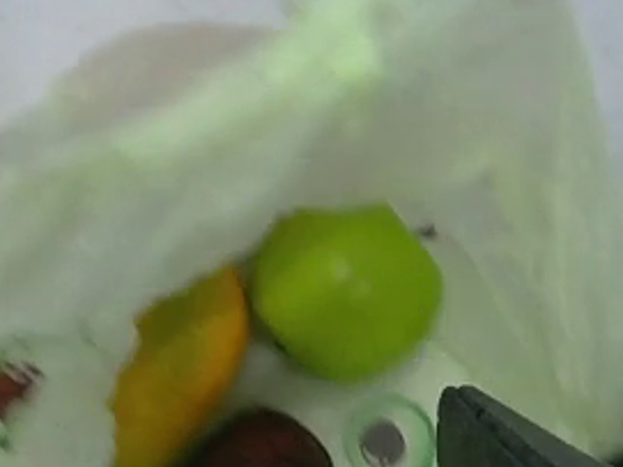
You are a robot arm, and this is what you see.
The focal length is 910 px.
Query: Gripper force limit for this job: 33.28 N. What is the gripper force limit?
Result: The gripper force limit is 33.28 N.
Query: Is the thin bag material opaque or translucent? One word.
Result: Translucent
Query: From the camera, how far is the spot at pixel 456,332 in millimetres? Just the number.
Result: 413
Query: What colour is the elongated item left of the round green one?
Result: It is orange-yellow with a greenish patch.
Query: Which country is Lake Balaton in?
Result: Hungary
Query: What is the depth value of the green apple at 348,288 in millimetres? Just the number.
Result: 353
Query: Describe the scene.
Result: A thin, pale green translucent bag lies open with a rounded green fruit-like item, an orange-yellow item and a dark reddish-brown round item in or around it. A small pale green ring and a dark object are near the bottom edge. The image is quite blurry.
